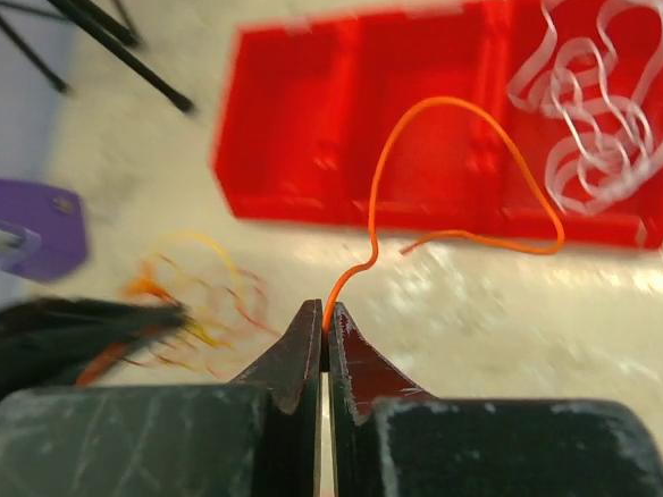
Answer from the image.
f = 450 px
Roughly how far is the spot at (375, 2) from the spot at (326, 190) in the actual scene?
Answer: 240 millimeters
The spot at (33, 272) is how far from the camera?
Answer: 555 millimeters
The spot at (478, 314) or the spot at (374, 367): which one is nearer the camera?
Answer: the spot at (374, 367)
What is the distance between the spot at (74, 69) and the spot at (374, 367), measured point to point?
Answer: 788 millimeters
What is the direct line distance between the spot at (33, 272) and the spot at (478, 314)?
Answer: 532 millimeters
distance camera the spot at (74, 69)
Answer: 692 millimeters
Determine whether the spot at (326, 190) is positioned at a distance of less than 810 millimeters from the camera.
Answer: yes
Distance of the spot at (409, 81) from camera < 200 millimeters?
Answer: no
